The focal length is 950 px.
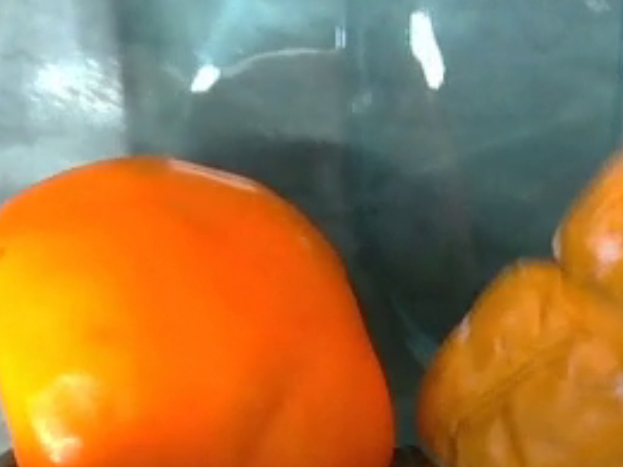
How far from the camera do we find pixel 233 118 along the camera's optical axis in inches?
6.78

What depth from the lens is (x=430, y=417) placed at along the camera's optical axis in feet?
0.44

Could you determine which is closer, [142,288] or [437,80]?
[142,288]

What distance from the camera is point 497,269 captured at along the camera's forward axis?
16.6cm

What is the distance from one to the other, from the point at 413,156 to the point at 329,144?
0.01 meters

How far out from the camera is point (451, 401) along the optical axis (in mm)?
130

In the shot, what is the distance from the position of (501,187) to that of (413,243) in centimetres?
1.9

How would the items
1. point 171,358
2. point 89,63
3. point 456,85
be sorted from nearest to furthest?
point 171,358, point 456,85, point 89,63

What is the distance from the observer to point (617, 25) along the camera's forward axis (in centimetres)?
14.6

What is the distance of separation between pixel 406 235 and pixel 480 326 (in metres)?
0.04

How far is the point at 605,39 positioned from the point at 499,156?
2.4 centimetres

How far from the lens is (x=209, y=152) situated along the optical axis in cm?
17.6

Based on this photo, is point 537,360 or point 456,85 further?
point 456,85

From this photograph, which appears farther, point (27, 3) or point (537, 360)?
point (27, 3)

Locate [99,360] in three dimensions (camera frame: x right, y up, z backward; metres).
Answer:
(-0.026, -0.015, -0.112)

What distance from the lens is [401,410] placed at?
18.2 centimetres

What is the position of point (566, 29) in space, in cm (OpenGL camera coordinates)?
(3.8, 3.0, -14.9)

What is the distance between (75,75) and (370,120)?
0.06 metres

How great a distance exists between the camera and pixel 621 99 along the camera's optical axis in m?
0.15

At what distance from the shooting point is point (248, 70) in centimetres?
16.8

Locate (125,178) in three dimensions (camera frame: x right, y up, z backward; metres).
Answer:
(-0.026, 0.007, -0.131)

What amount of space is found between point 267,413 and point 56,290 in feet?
0.10

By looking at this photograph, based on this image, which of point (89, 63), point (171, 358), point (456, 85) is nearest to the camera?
point (171, 358)
